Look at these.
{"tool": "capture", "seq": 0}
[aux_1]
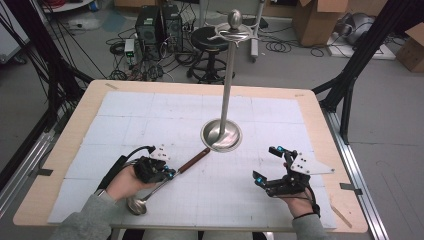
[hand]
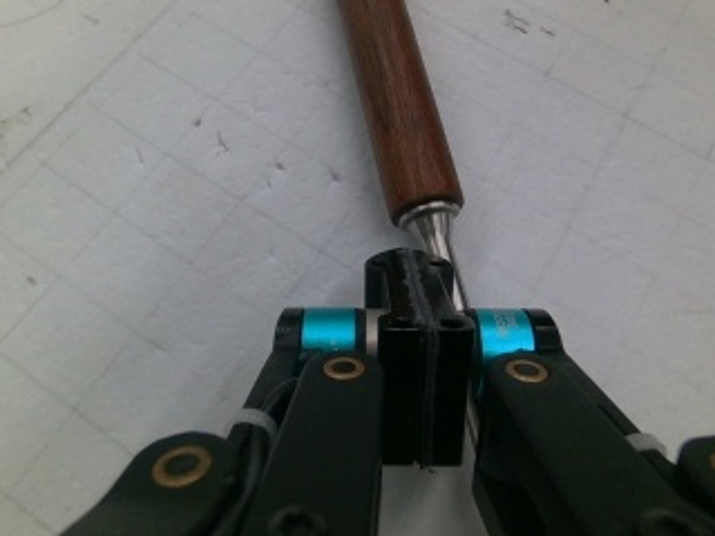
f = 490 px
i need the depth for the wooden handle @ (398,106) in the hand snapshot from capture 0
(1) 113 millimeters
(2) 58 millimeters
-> 1
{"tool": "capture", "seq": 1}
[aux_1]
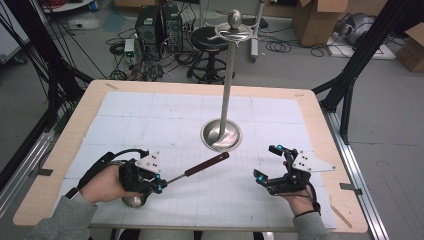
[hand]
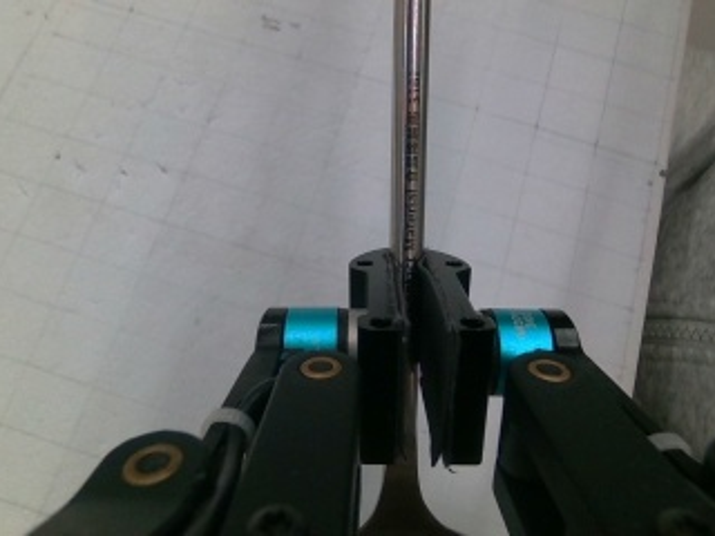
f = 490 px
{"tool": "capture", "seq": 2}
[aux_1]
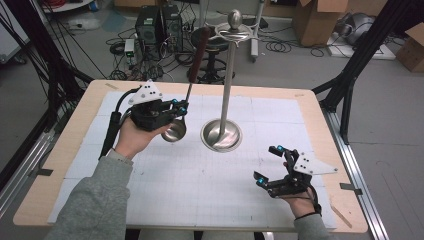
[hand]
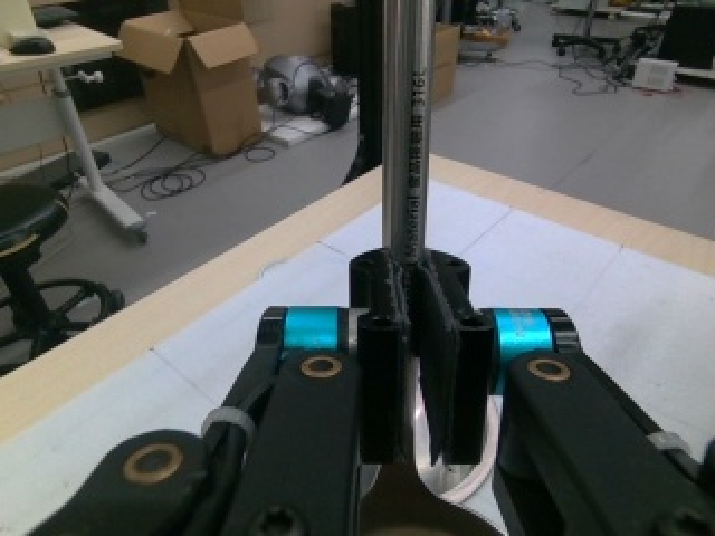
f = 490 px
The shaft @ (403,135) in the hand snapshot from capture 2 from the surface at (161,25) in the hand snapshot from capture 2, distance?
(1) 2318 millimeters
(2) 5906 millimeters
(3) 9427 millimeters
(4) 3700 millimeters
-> 1
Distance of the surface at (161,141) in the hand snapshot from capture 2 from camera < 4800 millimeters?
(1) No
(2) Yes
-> 2
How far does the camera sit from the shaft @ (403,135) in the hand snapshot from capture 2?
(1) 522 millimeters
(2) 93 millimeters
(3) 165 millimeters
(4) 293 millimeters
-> 2
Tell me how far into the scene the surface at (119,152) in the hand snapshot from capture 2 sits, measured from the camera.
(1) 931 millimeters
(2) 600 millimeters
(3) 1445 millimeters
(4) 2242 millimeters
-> 4
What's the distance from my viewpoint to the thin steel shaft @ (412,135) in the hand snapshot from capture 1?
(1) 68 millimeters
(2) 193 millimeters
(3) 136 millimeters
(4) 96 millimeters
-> 4
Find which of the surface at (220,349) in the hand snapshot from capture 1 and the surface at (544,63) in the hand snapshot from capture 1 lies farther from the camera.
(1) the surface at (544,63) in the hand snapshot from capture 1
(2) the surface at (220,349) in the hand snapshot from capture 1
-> 1
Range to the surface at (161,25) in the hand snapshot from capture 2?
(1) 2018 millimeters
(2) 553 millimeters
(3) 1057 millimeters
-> 1
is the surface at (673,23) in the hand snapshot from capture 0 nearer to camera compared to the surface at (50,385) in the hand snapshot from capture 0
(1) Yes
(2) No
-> 2
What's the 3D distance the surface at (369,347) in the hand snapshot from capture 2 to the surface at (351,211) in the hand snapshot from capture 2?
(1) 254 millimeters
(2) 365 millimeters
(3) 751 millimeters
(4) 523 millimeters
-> 4
